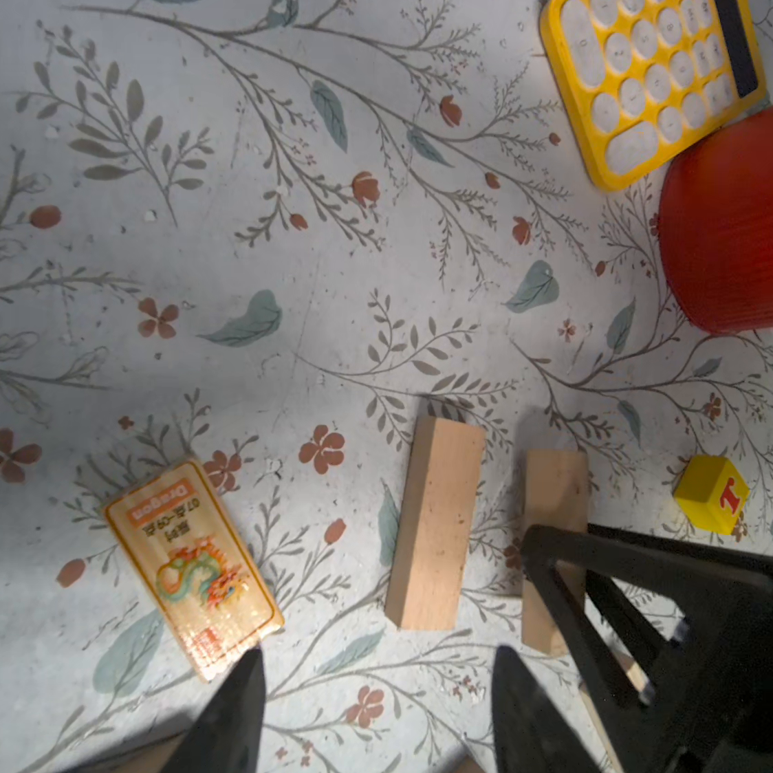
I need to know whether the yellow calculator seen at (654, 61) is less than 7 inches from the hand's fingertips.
no
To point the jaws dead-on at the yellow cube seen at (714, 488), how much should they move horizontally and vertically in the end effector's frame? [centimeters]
Move 18.2 centimeters right and 5.8 centimeters down.
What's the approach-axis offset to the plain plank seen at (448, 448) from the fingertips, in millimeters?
Looks like 91 millimeters.
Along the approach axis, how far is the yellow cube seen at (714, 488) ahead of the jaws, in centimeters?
14.0 centimeters along the approach axis.
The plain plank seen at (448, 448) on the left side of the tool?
no
